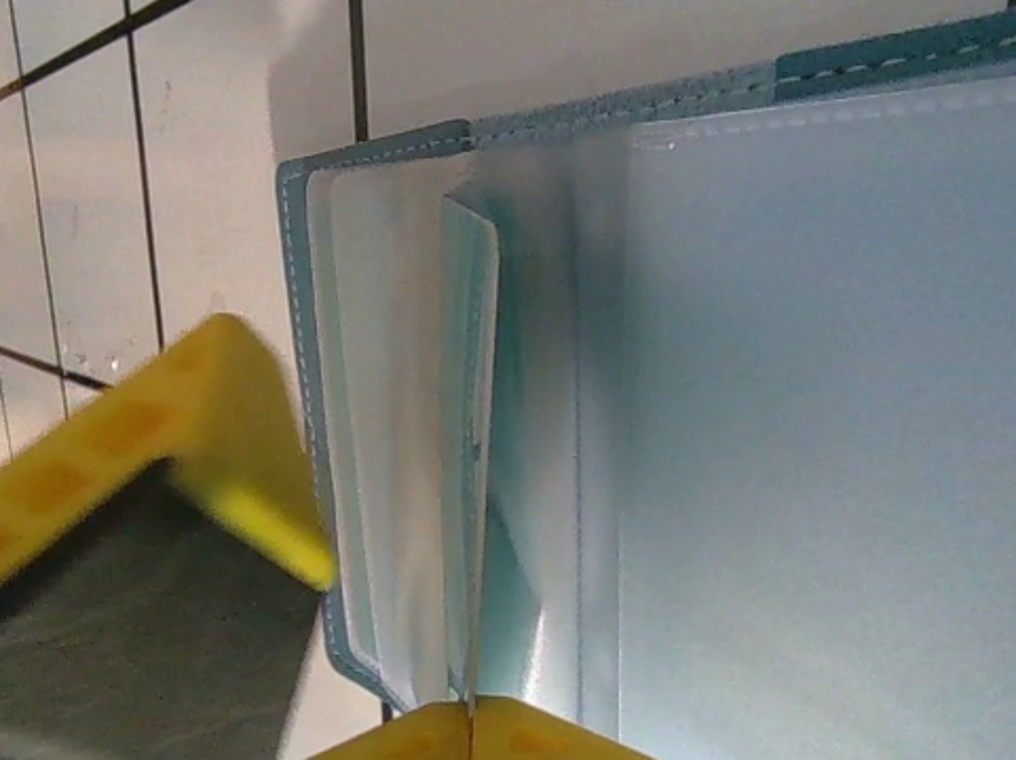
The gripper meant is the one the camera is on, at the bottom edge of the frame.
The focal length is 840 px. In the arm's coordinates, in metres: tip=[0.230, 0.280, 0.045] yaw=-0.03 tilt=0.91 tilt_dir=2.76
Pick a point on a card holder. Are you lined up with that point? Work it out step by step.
Card holder: pixel (829, 452)
Spot straight below the gripper: (646, 662)
Gap right in the picture ≈ 0.024 m
Gap up in the picture ≈ 0.033 m
Picture right, in the arm's axes = (cos(yaw), sin(yaw)) = (cos(-0.03), sin(-0.03)) = (1.000, -0.030)
Picture up, in the arm's axes = (-sin(yaw), cos(yaw)) = (0.030, 1.000)
Move = gap right · picture right + gap up · picture up = 0.024 · (1.000, -0.030) + 0.033 · (0.030, 1.000) = (0.025, 0.032) m
Goal = tip + move = (0.230, 0.280) + (0.025, 0.032) = (0.255, 0.312) m
Length of the move = √(0.025² + 0.032²) = 0.041 m
Lined up (within 0.02 m)? 0.041 ≥ 0.02, so no
